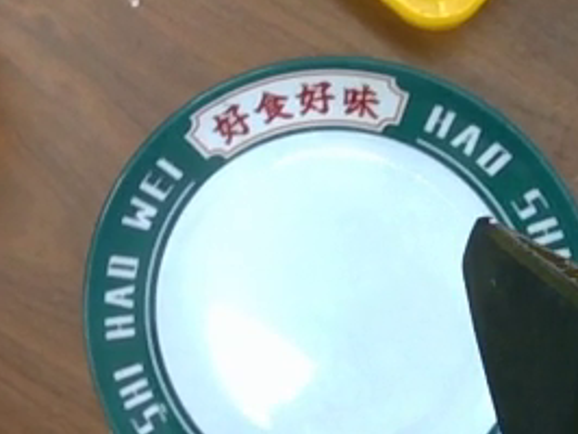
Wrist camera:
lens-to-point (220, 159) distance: 35 cm
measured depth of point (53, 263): 39 cm
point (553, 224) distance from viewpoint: 32 cm
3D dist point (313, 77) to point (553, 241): 11 cm
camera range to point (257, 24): 37 cm
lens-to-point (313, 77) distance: 33 cm
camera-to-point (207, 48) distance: 38 cm
